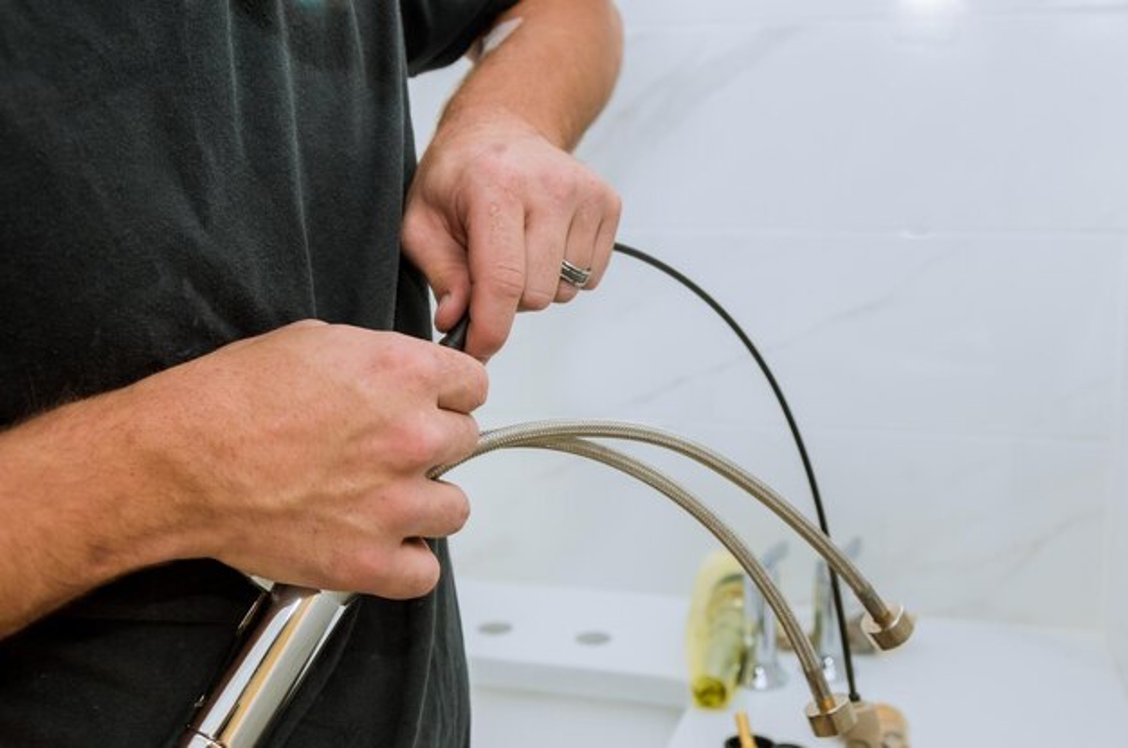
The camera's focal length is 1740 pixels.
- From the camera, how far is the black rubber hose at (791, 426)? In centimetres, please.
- 106.7 cm
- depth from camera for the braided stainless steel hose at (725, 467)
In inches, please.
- 27.3 in
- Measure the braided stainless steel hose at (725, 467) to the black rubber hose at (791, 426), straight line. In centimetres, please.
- 38.1 cm
